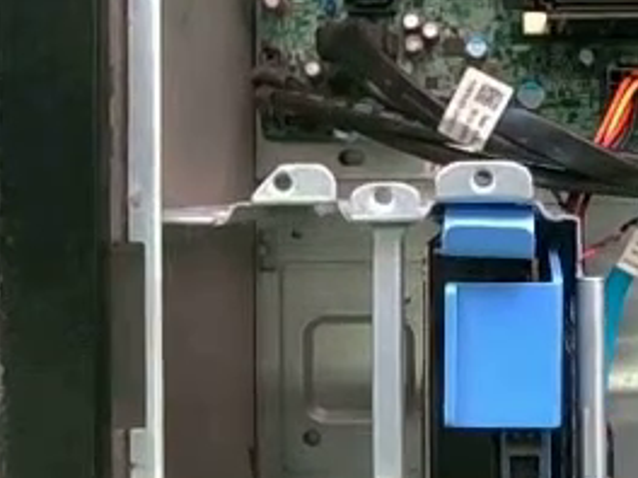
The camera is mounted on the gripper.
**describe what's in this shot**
A view into an open computer case, with a metal frame with screw-hole tabs, a blue plastic part in a black holder, black cables and part of a green circuit board.

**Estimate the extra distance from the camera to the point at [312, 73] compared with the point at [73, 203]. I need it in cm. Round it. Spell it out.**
Fourteen centimetres

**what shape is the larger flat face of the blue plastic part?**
It's roughly rectangular.

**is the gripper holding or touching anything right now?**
No gripper fingers are clearly visible, and nothing can be seen being held.

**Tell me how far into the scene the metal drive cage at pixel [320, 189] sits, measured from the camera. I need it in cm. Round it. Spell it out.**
Seventeen centimetres

